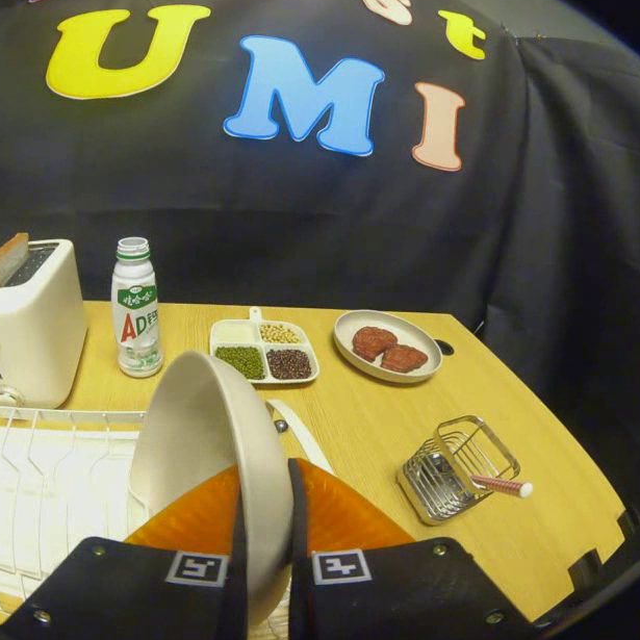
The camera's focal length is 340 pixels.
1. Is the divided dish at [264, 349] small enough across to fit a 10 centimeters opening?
No
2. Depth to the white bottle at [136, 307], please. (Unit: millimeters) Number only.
343
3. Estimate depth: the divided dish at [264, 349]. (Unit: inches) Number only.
19.3
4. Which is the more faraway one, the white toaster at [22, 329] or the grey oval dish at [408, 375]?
grey oval dish
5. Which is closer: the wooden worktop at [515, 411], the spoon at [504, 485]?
spoon
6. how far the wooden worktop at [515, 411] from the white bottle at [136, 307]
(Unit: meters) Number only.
0.565
